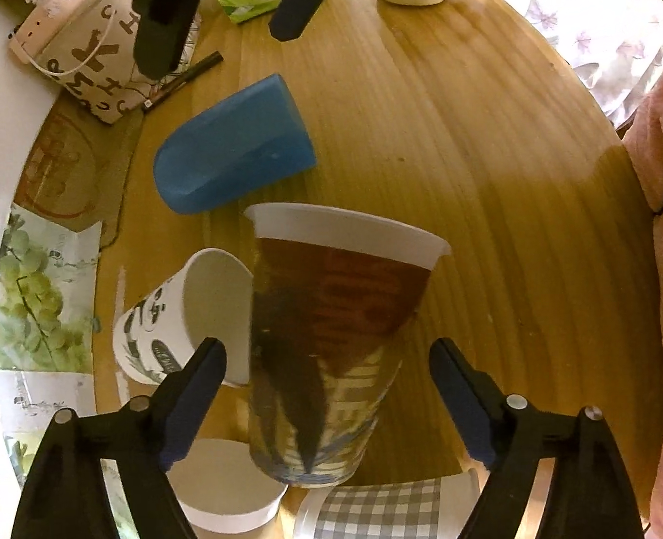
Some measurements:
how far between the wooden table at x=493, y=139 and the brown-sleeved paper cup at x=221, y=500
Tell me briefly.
Roughly 10.4 inches in a straight line.
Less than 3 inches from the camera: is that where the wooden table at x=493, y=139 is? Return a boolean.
False
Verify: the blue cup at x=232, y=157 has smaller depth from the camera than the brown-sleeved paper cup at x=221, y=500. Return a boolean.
False
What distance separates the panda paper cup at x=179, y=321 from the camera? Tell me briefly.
The depth is 4.5 inches.
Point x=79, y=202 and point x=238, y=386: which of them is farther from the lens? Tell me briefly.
That would be point x=79, y=202.
